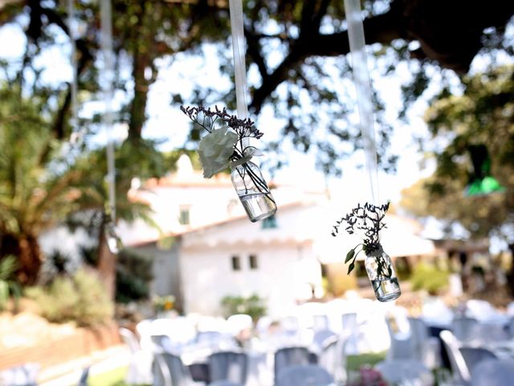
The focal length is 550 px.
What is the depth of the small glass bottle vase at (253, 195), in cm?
180.7
